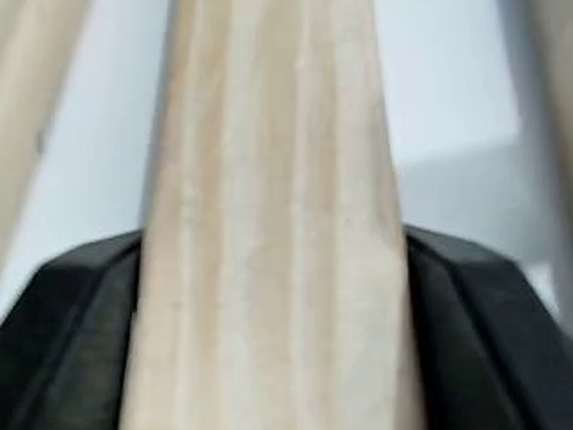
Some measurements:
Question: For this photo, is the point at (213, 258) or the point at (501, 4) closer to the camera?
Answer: the point at (213, 258)

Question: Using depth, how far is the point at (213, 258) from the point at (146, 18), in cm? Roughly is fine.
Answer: 8 cm

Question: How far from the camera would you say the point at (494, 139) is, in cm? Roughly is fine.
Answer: 11 cm

